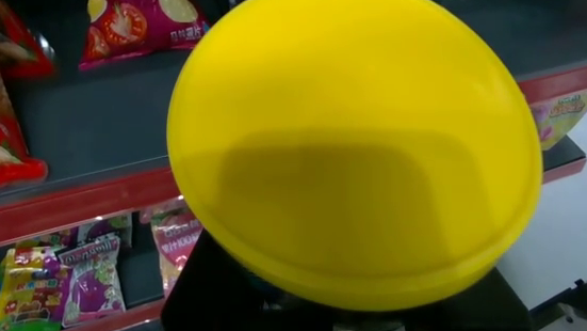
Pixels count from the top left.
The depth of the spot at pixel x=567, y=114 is 83.2 cm.
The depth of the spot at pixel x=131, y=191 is 32.5 cm.
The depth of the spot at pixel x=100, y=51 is 39.8 cm.
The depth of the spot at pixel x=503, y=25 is 48.3 cm.
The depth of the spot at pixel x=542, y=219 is 140.6 cm.
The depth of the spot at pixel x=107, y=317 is 62.9 cm.
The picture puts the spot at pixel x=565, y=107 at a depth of 80.5 cm.
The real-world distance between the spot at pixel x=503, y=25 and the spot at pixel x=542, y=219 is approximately 124.2 cm.
